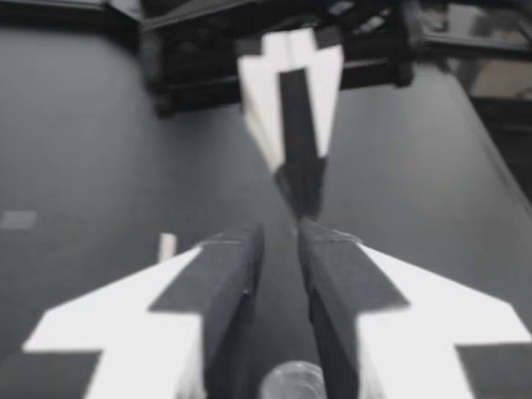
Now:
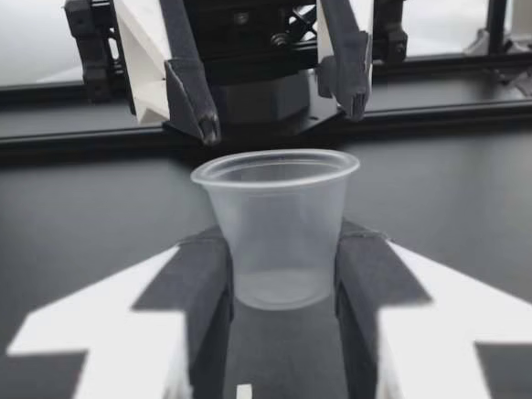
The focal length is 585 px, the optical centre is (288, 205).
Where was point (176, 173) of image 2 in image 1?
[112, 55]
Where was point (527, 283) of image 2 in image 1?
[395, 184]
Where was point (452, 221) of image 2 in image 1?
[347, 128]
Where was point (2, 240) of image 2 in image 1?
out of view
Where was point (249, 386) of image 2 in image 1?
[172, 235]
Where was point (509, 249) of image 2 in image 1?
[386, 157]
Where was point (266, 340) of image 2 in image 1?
[188, 203]
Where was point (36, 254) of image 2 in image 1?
out of view
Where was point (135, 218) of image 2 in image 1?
[74, 88]
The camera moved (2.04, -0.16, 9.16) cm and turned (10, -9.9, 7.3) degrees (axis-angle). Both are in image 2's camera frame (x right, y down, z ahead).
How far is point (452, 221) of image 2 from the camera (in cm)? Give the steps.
In image 1: (347, 128)
Lens distortion: small
With the camera's turn undone = (347, 128) rotated by (-10, 9.9, -7.3) degrees = (447, 216)
Shift in x = 447 - 452 = -5 px, too small to triangulate
Depth ≈ 46.6 cm
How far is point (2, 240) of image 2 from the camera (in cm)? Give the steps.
In image 1: out of view, so can't triangulate
Depth ≈ 48.9 cm
